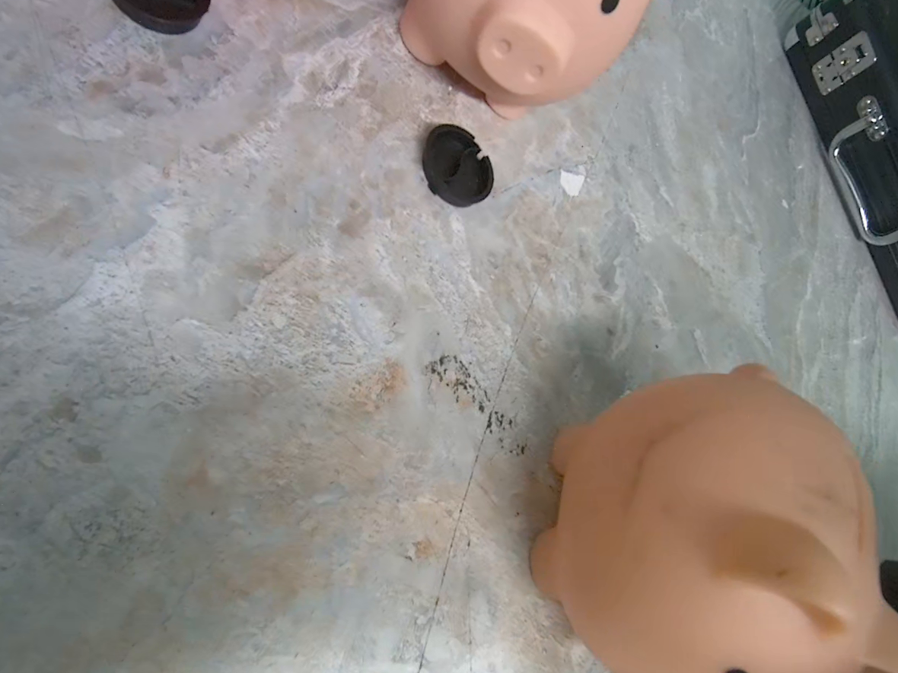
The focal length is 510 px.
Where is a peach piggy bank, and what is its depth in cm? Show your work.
Location: (707, 557)
Endpoints: (587, 644), (873, 512)
Span in pixels = sqrt((873 - 587)^2 + (644 - 512)^2) = 315 px
Real span: about 9.7 cm
Depth = focal length * real span / span in pixels = 510 * 9.7 / 315 = 15.7 cm
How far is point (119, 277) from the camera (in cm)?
16.2
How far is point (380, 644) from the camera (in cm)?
17.9
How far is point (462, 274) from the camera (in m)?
0.229
